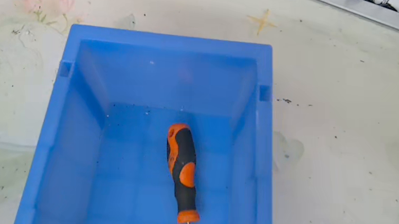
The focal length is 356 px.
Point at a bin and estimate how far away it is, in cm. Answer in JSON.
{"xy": [43, 196], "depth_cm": 22.3}
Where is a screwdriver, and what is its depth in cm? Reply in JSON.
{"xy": [181, 169], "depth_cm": 30.9}
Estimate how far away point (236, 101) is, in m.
0.311
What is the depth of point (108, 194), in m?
0.322
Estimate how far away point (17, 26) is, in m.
0.406
